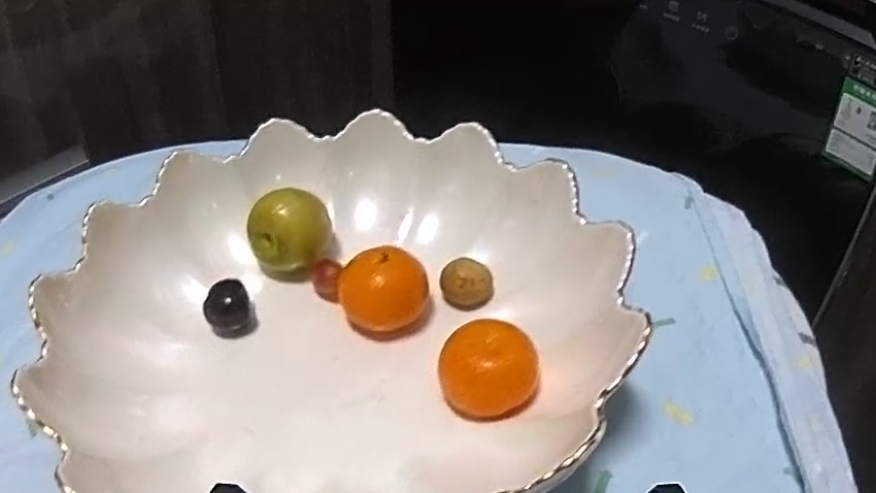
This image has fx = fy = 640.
Is the large orange @ x=485, y=363's width under 0.84 inches?
=> no
Distance of the green fruit @ x=291, y=228 from the lens in inches?
=> around 13.1 inches
Say the depth of the white scalloped bowl @ x=331, y=424. Answer in inches.
=> around 11.2 inches
how far is it the large orange @ x=485, y=363 to the white scalloped bowl @ x=331, y=424
Answer in inches.
=> around 3.0 inches
